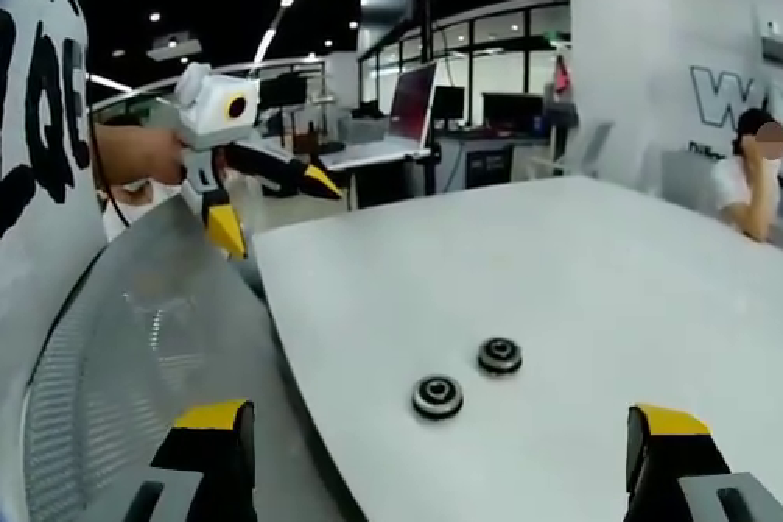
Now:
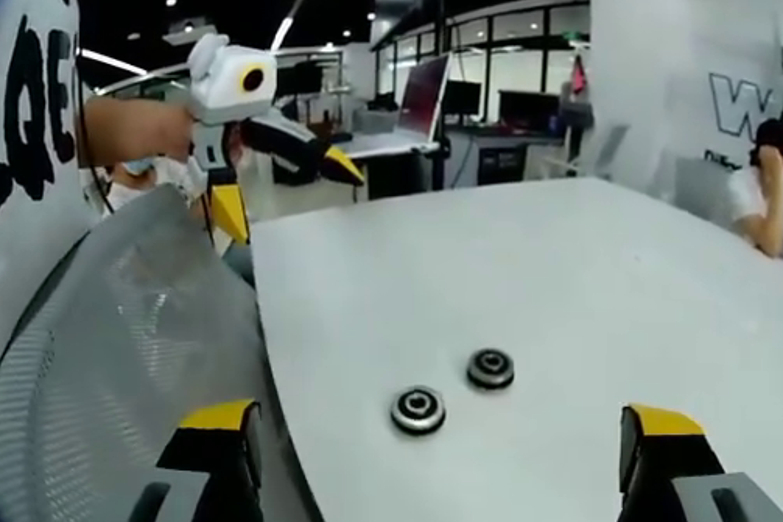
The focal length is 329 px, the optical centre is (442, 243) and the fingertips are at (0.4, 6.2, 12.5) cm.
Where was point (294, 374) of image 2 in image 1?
[315, 373]
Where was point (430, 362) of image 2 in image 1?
[443, 352]
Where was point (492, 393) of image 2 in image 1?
[503, 378]
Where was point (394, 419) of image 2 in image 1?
[415, 405]
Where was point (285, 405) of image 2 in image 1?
[309, 403]
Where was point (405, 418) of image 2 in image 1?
[426, 403]
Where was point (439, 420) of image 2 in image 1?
[457, 405]
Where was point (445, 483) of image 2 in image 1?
[468, 462]
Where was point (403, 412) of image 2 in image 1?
[424, 398]
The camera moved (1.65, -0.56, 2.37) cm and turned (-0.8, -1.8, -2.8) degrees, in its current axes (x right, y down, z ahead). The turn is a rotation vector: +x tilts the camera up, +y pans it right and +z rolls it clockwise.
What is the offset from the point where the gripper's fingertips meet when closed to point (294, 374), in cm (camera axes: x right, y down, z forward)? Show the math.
In image 1: (315, 373)
Lens distortion: too large to triangulate
Estimated depth: about 26.7 cm
Right of the camera: about -13.7 cm
Down from the camera: about 12.2 cm
Offset = (right, down, depth) - fingertips = (-13.7, 12.2, 26.7) - (0.4, 6.2, 12.5) = (-14.1, 6.0, 14.2) cm
If I closed now, would that point be between the fingertips? no
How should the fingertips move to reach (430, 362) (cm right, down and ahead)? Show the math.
In image 1: (443, 352)
Lens distortion: small
Corrected for the turn = (443, 352) rotated by (0.8, 1.8, 2.8) degrees = (448, 347)
Disparity in x = 448 - 430 = 18 px
Pixels from centre = 448 - 442 = 6 px
Depth = (focal length * move right - pixels from centre * move ahead) / disparity = (329 * 1.65 - 6 * 2.37) / 18 = (542.85 - 14.22) / 18 = 528.63 / 18 = 29.4 cm
Right of the camera: about -1.2 cm
Down from the camera: about 11.1 cm
Offset = (right, down, depth) - fingertips = (-1.2, 11.1, 29.4) - (0.4, 6.2, 12.5) = (-1.6, 4.9, 16.9) cm
If I closed now, would that point be between the fingertips? no
